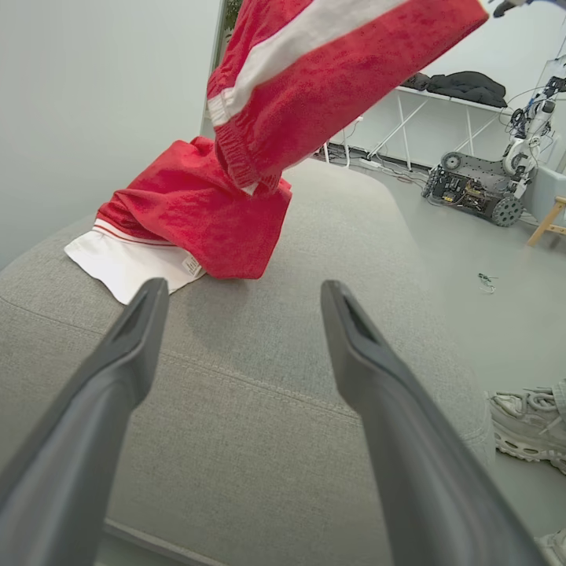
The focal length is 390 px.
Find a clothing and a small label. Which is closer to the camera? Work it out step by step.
Clothing: pixel (468, 85), depth: about 325.8 cm
Small label: pixel (191, 264), depth: about 41.4 cm
Compare the depths: 41.4 < 325.8
Closer: small label
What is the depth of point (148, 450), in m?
0.34
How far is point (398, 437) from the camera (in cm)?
6.5
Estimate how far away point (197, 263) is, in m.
0.41
